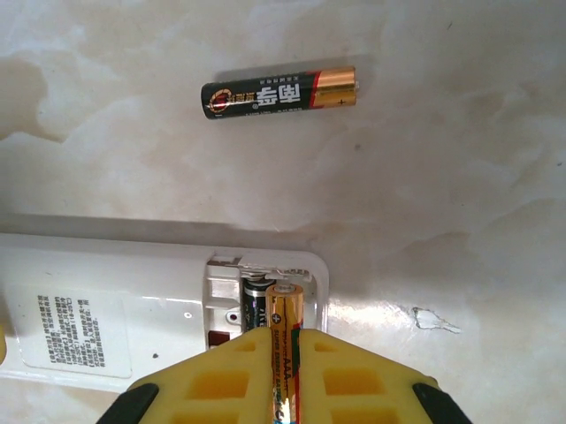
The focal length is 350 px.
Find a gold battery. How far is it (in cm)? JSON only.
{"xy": [334, 84], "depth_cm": 9.1}
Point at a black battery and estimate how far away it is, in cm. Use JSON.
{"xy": [254, 305], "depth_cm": 10.2}
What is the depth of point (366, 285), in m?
0.113
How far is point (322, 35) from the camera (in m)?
0.097
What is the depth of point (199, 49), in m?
0.103
